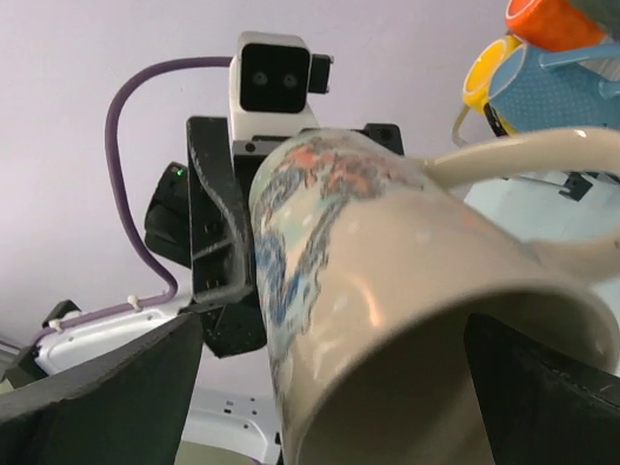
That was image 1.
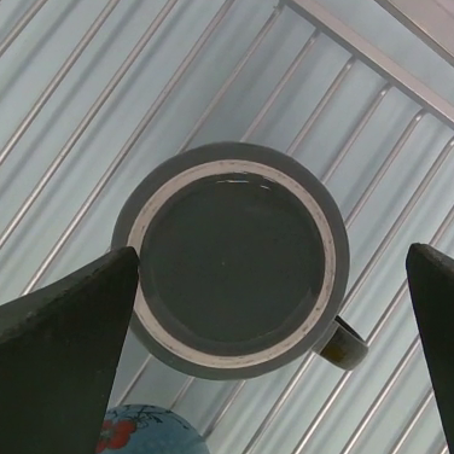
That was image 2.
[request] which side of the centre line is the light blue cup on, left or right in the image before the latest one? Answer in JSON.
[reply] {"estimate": "right"}
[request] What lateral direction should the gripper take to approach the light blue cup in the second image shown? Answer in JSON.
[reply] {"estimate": "left"}
